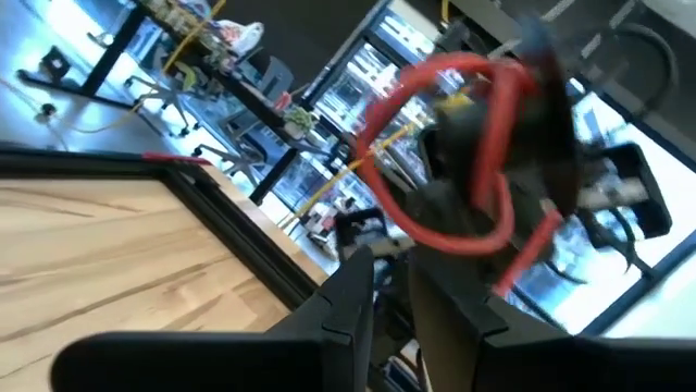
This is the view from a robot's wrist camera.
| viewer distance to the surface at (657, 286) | 2.7 metres |
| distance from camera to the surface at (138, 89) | 2.9 metres |
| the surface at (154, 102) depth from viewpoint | 2.9 metres |
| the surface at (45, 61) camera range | 2.2 metres |
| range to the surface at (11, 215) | 0.3 metres |
